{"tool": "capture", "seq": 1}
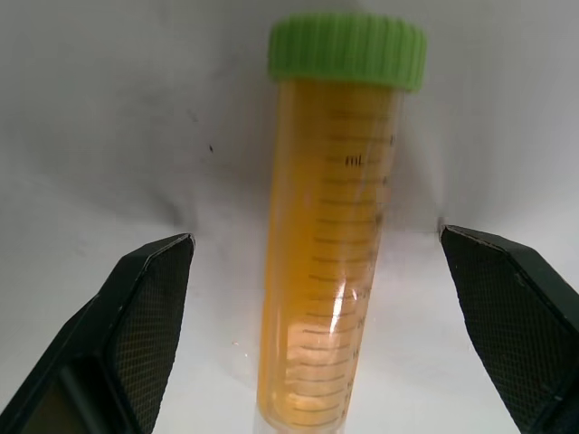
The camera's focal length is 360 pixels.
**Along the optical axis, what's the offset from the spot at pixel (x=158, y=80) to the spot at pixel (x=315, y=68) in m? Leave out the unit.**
-0.025

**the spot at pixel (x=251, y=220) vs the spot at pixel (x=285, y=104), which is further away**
spot at pixel (x=251, y=220)

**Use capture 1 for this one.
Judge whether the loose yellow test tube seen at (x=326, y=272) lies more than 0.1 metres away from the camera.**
No

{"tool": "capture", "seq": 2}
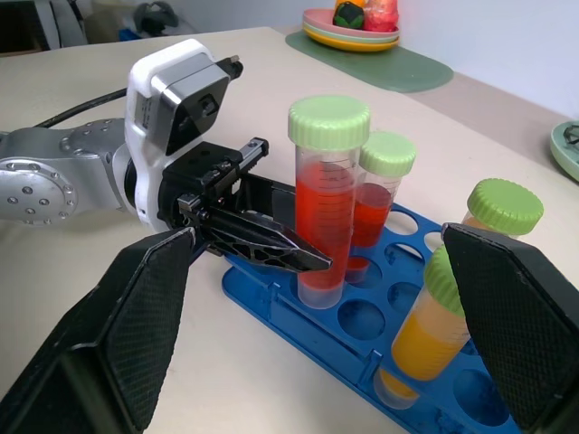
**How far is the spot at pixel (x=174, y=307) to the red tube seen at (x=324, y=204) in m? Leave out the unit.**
0.096

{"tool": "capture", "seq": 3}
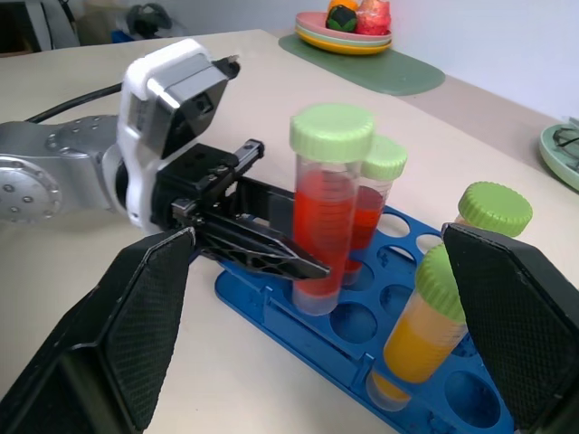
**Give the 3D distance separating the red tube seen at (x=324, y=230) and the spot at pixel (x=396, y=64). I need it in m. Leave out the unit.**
0.627

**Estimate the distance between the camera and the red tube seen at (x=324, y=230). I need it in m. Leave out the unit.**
0.171

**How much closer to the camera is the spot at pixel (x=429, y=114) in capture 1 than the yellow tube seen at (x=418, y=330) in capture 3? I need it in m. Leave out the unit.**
0.066

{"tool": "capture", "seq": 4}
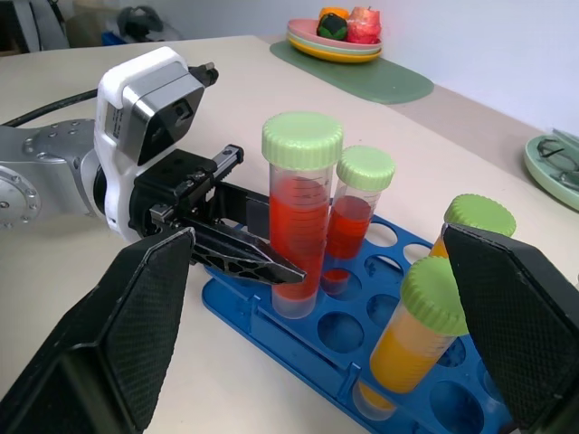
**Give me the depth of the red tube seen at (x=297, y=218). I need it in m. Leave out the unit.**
0.165

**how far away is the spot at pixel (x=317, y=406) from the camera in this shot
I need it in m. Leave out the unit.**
0.218

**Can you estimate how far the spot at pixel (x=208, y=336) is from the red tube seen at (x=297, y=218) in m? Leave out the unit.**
0.128

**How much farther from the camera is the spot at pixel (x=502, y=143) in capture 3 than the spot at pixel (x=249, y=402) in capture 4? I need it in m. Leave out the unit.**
0.284

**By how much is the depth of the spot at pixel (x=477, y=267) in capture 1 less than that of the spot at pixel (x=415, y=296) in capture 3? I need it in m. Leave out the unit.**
0.074

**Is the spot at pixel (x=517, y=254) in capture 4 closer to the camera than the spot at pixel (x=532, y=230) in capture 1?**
Yes

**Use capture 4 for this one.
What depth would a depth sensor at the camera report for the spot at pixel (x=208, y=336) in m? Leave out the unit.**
0.244

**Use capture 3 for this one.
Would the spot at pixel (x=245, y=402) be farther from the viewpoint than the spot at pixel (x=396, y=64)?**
No

